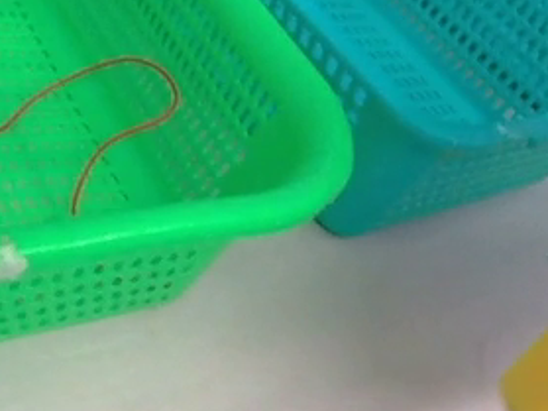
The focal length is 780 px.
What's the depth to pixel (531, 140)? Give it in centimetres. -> Its depth is about 33.1 cm.
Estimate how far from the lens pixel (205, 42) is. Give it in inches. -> Pixel (205, 42) sits about 13.6 in away.
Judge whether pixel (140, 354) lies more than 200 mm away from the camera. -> yes
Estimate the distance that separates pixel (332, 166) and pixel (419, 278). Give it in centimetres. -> I'd say 14.8 cm.
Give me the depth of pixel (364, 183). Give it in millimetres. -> Estimated at 359 mm.
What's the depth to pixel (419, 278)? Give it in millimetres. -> Approximately 406 mm.
